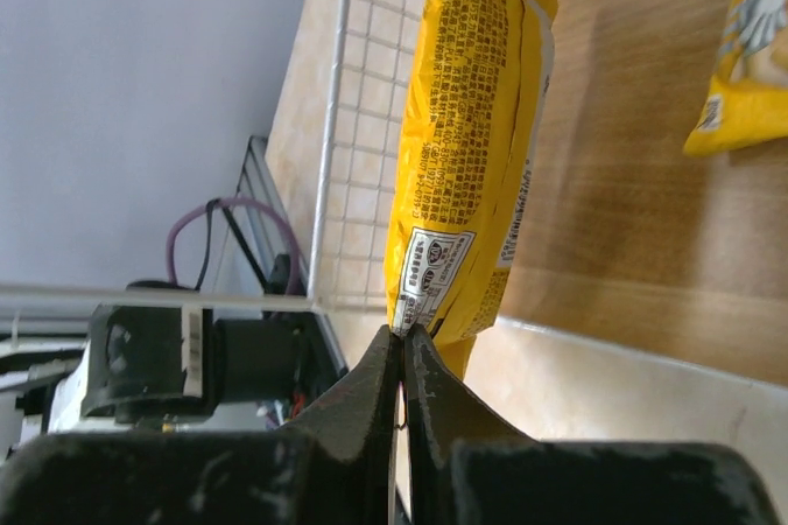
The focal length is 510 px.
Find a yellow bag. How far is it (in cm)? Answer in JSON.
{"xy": [484, 53], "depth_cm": 12.2}
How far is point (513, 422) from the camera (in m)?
0.204
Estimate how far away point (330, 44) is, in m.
0.400
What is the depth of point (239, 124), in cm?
56.1
